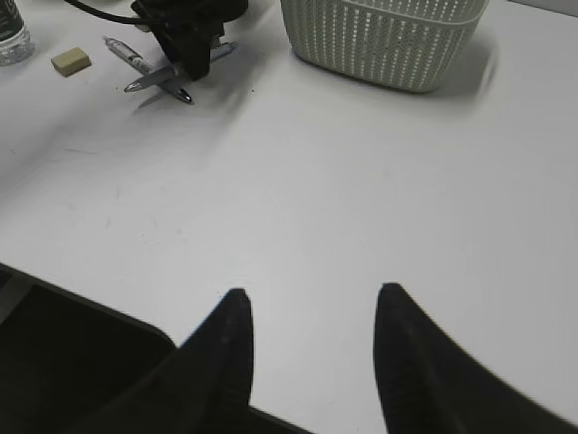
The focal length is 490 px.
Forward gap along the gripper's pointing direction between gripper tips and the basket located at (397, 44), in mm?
400 millimeters
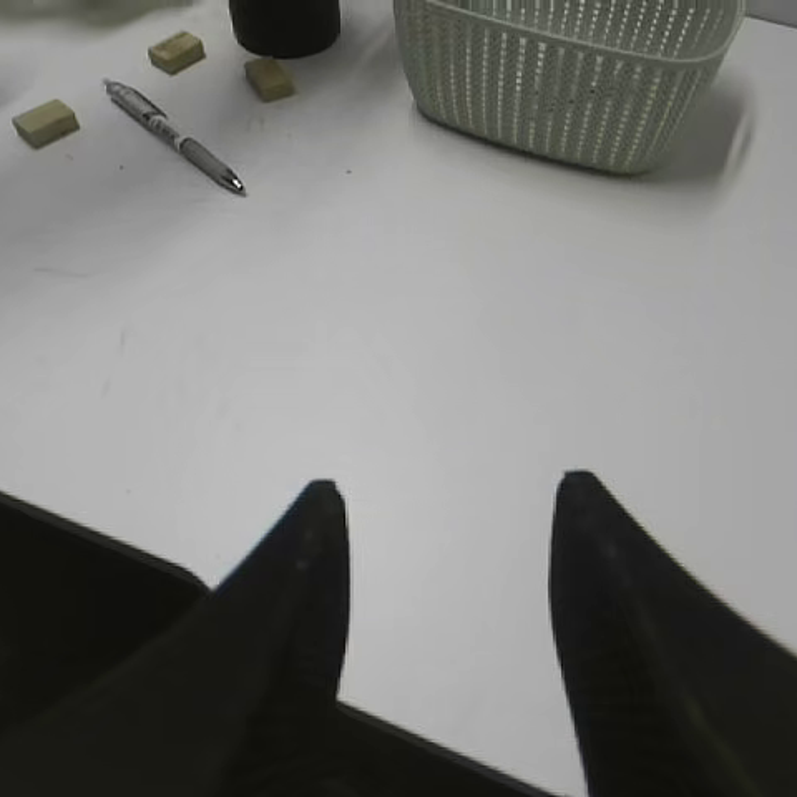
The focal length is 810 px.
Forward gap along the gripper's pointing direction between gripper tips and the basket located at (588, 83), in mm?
392 millimeters
